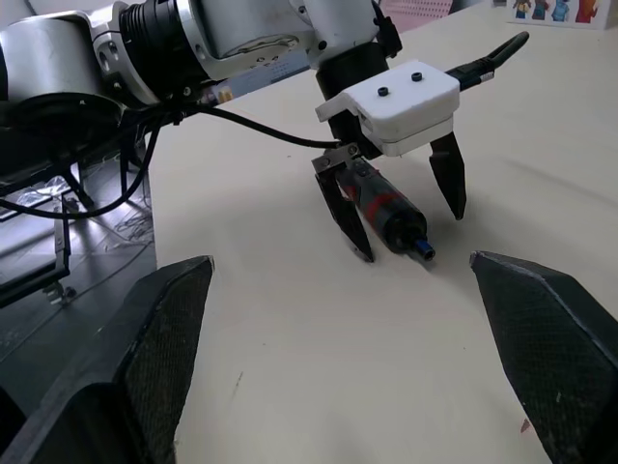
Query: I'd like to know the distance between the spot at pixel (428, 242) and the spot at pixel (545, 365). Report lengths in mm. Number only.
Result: 216
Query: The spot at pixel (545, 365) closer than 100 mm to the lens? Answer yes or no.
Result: Yes.
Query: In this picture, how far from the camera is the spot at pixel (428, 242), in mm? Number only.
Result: 281
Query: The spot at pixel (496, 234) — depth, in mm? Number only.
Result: 287
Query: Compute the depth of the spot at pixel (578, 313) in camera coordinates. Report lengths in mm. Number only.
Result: 65
